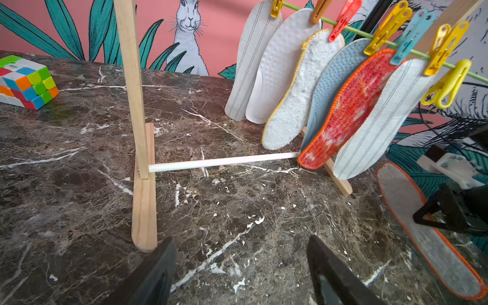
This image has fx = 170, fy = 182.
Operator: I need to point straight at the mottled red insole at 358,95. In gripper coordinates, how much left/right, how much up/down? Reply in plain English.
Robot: You'd move 18.2 cm to the right and 3.6 cm up.
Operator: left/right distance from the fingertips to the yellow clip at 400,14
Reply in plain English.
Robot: It comes to 18.1 cm to the right.
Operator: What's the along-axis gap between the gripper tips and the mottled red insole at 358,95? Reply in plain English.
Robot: Approximately 20.4 cm.
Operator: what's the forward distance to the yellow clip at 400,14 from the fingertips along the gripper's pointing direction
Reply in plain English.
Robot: 17.1 cm more.
